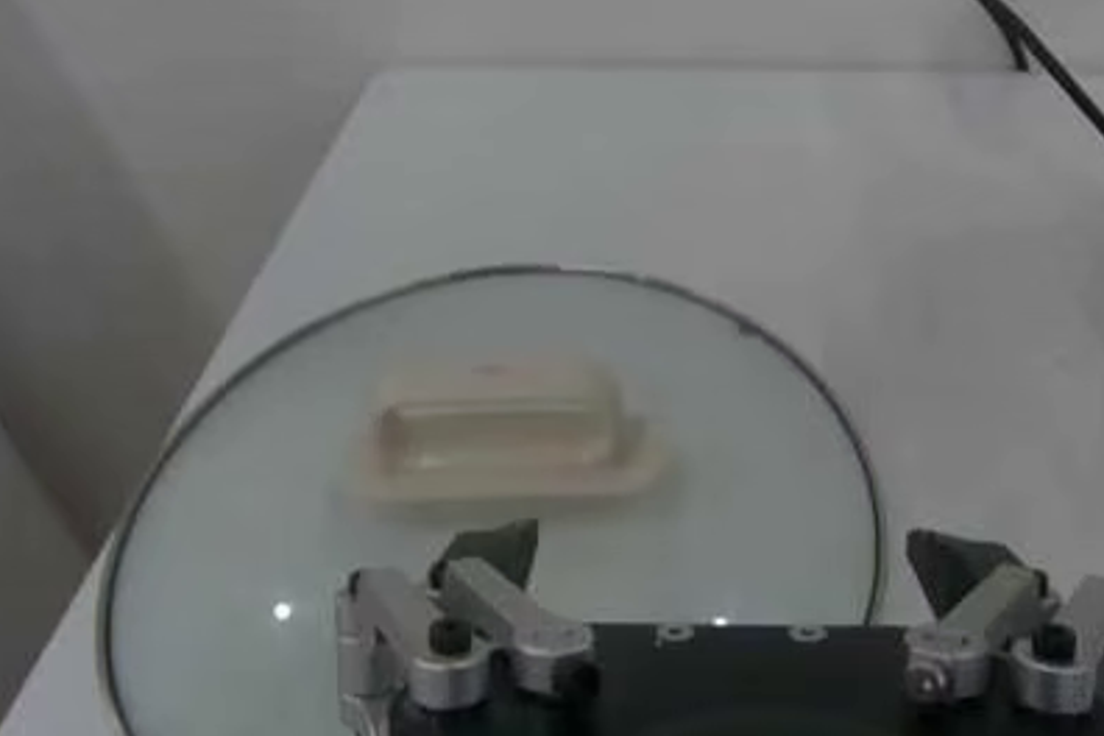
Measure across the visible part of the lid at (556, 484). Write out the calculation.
Real size ≈ 28.7 cm
Edge pixels: (103, 677), (813, 375)
Size in pixels = √((813 − 103)² + (677 − 375)²) = 772 px
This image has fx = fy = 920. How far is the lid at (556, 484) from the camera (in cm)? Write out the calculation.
Depth = focal length × real size / size in pixels = 920 × 28.7 / 772 = 34.2 cm
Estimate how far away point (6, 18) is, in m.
0.602
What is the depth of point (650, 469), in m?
0.328
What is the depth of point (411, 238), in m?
0.487
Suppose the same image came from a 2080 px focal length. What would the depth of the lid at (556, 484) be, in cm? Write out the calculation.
Depth = focal length × real size / size in pixels = 2080 × 28.7 / 772 = 77.3 cm
